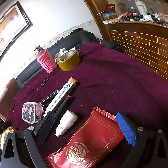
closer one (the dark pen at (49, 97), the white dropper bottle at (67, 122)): The white dropper bottle
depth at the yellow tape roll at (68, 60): 0.322 metres
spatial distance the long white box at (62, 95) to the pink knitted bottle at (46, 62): 0.290 metres
